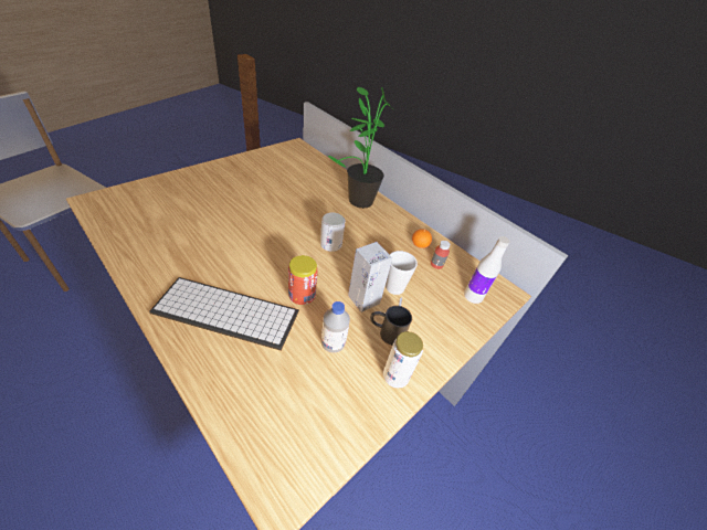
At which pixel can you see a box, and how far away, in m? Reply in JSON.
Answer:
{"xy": [369, 276], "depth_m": 0.896}

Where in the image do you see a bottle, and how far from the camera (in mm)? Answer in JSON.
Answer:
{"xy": [335, 328], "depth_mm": 824}

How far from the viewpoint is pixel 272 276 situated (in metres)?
1.056

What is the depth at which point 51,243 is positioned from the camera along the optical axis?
2.174m

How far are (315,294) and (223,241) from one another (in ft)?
1.239

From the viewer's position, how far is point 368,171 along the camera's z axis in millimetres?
1319

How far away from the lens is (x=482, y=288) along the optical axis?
103.3 cm

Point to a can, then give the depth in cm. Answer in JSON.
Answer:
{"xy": [331, 232], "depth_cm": 110.5}

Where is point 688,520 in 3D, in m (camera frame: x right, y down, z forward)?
(1.431, 1.092, 1.502)

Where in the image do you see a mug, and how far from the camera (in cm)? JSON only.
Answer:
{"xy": [394, 317], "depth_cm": 95.7}

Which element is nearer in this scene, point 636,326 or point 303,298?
point 303,298

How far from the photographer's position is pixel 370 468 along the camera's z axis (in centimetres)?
149.5

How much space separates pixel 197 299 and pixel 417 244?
27.90 inches

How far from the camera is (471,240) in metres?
1.255

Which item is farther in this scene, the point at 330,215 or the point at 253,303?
the point at 330,215

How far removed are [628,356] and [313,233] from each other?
2084mm

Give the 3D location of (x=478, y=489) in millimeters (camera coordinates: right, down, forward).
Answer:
(530, 951, 1489)

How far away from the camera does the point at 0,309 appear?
1.813 meters

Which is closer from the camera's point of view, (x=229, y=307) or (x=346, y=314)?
(x=346, y=314)

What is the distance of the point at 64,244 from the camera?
2.181 m

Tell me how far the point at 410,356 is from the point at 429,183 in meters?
0.748
